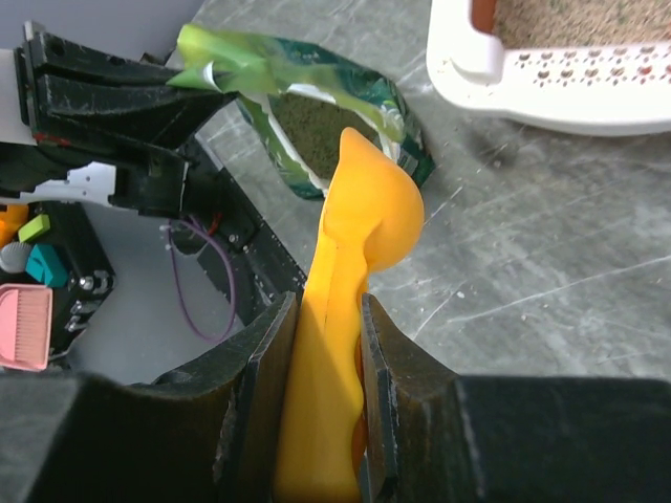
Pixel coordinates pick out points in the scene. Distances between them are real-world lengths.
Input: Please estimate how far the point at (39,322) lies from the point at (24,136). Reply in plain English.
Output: 55.2 cm
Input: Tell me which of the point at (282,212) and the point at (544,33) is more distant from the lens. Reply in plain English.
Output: The more distant is the point at (282,212).
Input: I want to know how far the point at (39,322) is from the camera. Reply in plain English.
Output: 68.1 cm.
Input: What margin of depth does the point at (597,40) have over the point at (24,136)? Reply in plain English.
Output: 11.2 cm more distance.
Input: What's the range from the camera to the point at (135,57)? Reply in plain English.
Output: Close to 68.8 cm.
